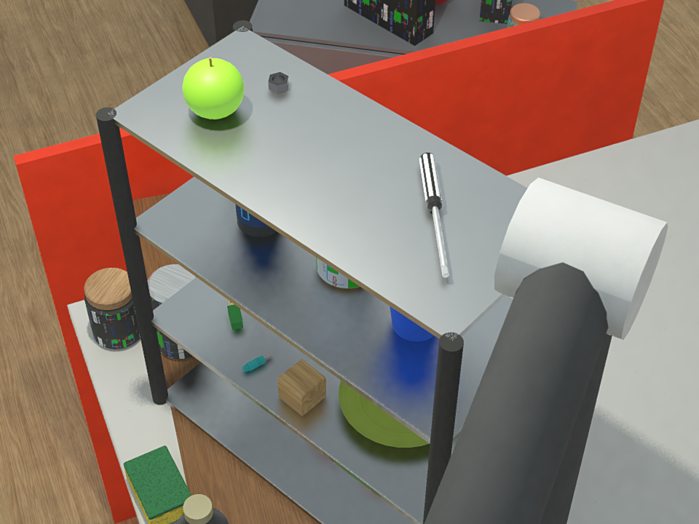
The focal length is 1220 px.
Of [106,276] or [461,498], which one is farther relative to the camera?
[106,276]

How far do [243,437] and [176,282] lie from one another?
0.212 metres

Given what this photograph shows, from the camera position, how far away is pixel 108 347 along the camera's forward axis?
5.261 feet

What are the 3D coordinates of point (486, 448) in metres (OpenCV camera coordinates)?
(0.089, 0.121, 0.789)

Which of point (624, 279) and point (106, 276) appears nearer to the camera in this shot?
point (624, 279)

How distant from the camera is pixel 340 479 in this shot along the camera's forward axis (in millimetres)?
1468

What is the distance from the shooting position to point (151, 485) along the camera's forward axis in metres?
1.434

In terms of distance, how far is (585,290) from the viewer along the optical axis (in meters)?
0.844

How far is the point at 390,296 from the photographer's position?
1.045 m

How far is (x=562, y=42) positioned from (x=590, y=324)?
119.0cm

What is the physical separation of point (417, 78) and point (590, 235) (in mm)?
1063

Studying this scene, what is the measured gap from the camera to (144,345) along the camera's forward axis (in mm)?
1462

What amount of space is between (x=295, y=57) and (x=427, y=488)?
0.460m

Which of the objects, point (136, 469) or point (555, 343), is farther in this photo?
point (136, 469)

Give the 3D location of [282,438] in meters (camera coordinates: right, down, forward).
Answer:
(-0.083, 0.219, 1.508)

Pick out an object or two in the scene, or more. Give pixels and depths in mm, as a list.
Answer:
- nut (278, 82): 1238 mm
- jar (111, 308): 1549 mm

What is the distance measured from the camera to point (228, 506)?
145.1cm

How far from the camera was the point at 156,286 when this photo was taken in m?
1.523
